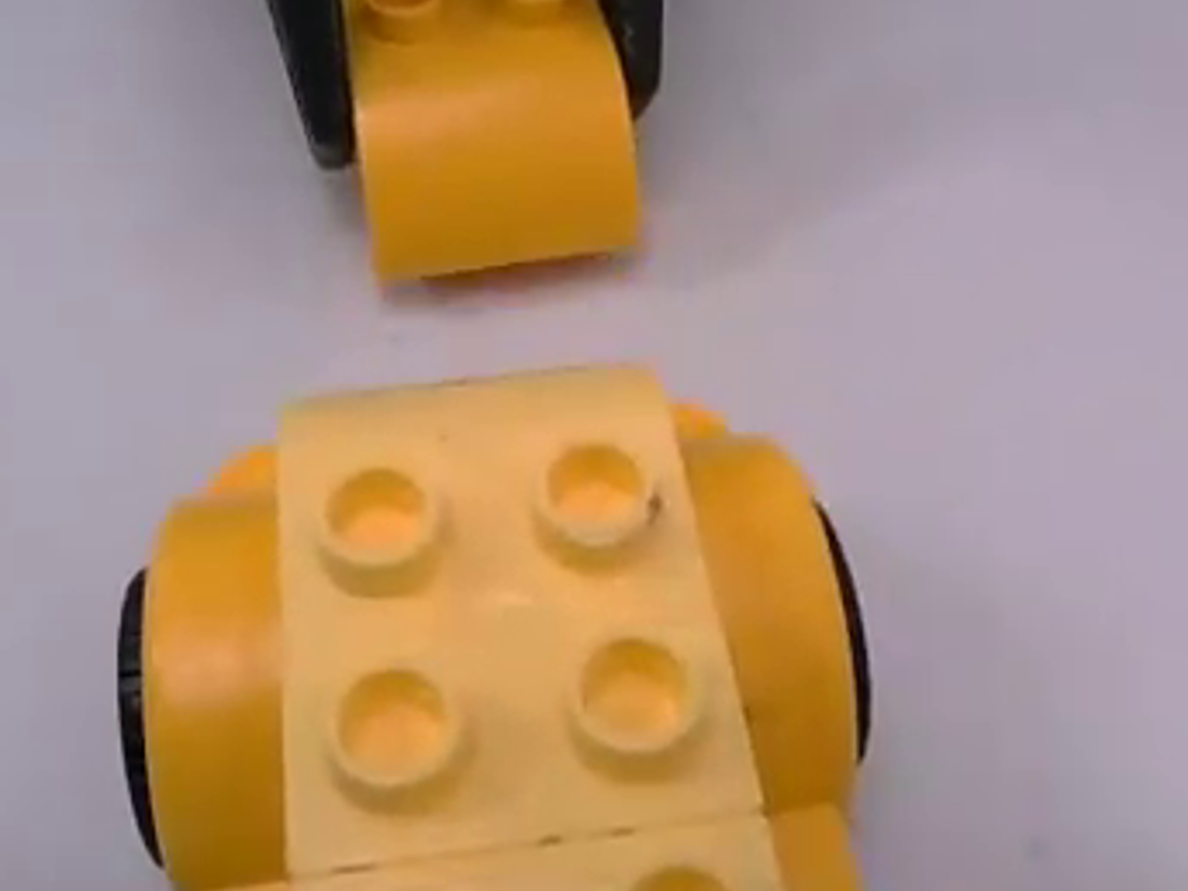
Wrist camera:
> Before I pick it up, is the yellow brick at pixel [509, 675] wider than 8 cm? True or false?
False.
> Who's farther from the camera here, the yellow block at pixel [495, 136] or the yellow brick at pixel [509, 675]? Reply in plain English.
My answer is the yellow block.
